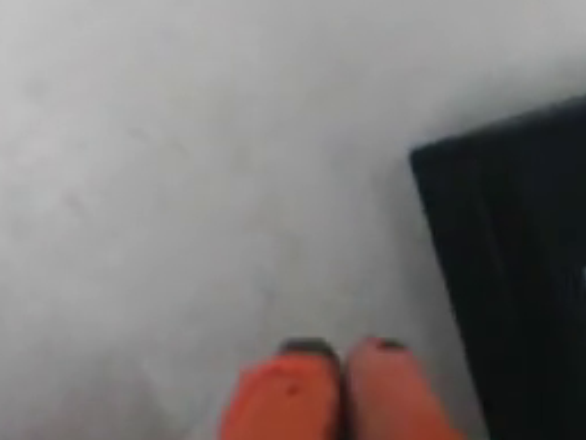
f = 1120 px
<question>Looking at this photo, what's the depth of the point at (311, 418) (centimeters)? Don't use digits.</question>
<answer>ten centimetres</answer>
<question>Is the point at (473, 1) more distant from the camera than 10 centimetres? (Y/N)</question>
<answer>Y</answer>
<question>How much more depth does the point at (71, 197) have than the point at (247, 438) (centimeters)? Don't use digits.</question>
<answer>five centimetres</answer>
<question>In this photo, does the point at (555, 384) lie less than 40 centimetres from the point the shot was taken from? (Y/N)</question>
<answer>Y</answer>
